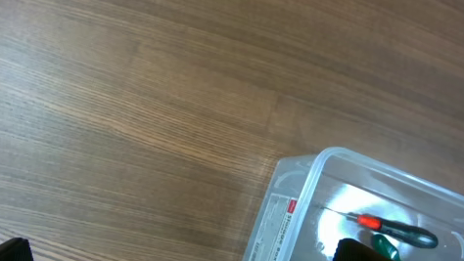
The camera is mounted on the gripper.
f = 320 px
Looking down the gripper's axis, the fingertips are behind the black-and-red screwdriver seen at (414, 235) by 201 millimeters.
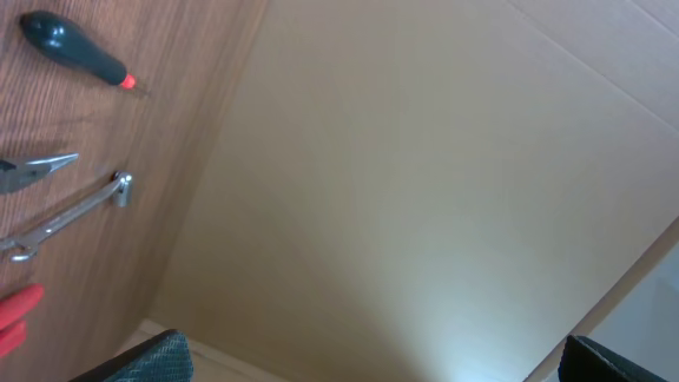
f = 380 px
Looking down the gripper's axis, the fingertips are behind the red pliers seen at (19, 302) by 147 millimeters.
